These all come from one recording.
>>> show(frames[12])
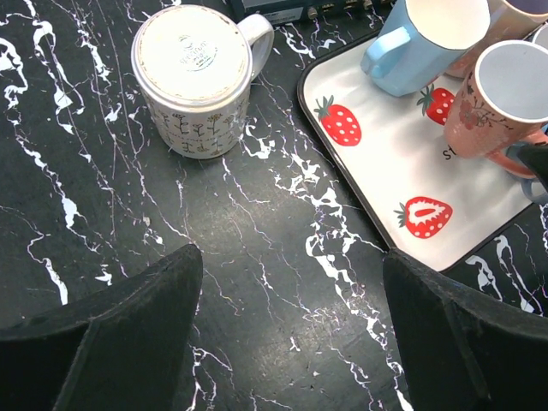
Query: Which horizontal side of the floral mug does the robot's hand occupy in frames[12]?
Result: Left
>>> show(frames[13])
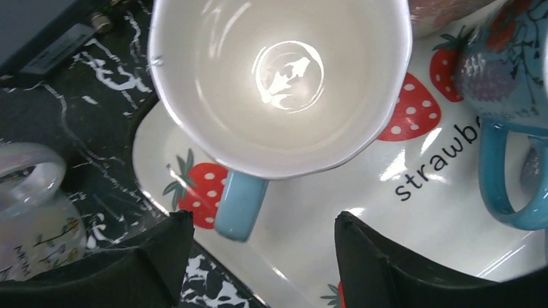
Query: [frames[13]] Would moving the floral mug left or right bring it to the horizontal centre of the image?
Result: Right
